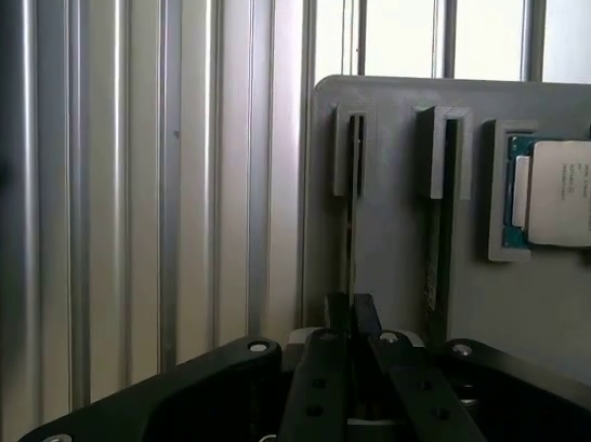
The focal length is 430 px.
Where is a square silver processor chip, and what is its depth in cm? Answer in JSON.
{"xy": [576, 179], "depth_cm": 16.8}
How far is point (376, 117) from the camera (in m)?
0.182
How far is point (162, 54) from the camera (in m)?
0.187
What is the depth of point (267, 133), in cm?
18.9
